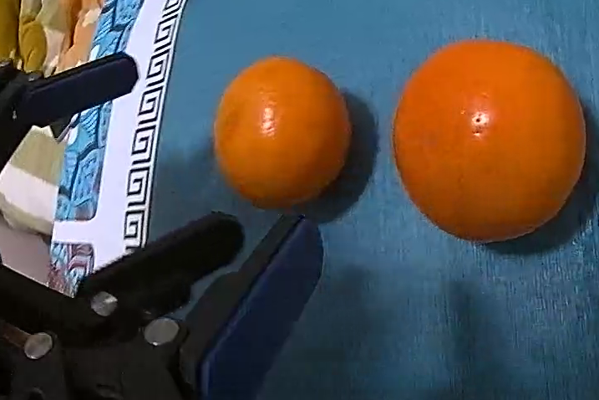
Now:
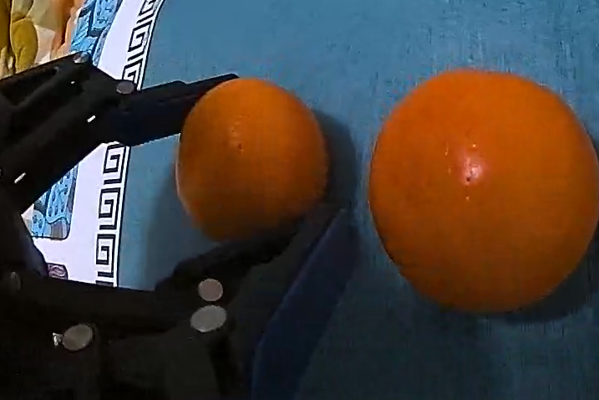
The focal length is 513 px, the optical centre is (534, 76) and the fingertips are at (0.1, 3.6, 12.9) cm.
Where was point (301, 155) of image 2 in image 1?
[328, 123]
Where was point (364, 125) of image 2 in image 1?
[384, 97]
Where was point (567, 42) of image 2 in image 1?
[558, 22]
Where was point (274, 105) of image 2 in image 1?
[304, 78]
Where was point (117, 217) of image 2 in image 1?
[146, 194]
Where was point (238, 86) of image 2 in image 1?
[271, 64]
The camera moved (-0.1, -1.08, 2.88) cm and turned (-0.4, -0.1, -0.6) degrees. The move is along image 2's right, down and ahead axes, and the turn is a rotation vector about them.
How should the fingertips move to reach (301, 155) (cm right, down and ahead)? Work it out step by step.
Match in image 1: (328, 123)
Lens distortion: too large to triangulate
Estimated depth ≈ 14.3 cm
Right of the camera ≈ -7.1 cm
Down from the camera ≈ 2.4 cm
From the fingertips = (right, down, depth) - fingertips = (-7.1, 2.4, 14.3) - (0.1, 3.6, 12.9) = (-7.2, -1.2, 1.4) cm
Would the fingertips close on that exact spot? no
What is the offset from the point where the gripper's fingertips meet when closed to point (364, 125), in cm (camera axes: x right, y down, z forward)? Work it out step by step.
Match in image 1: (384, 97)
Lens distortion: small
Without the rotation = (384, 97) rotated by (0.4, 0.1, 0.6) degrees = (385, 92)
Parallax in y = 92 - 125 = -33 px
Pixels from centre = 92 - 76 = 16 px
Depth = (focal length × move down - pixels from centre × move ahead) / parallax = (513 × (-1.08) - 16 × 2.88) / (-33) = (-554.04 - 46.08) / (-33) = -600.12 / (-33) = 18.2 cm
Right of the camera ≈ -6.3 cm
Down from the camera ≈ 1.8 cm
From the fingertips = (right, down, depth) - fingertips = (-6.3, 1.8, 18.2) - (0.1, 3.6, 12.9) = (-6.4, -1.8, 5.3) cm
Would the fingertips close on that exact spot? no
